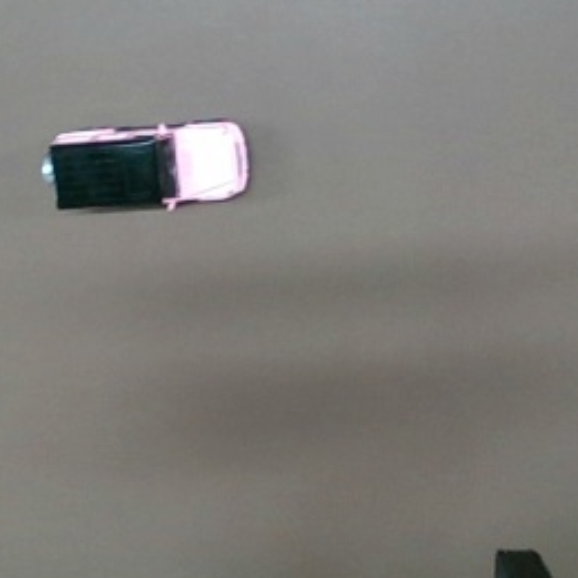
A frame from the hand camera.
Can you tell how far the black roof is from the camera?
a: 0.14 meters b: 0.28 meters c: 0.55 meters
c
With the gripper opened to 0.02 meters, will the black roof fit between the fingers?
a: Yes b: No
b
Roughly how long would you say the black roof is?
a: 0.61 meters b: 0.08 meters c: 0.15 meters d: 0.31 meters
b
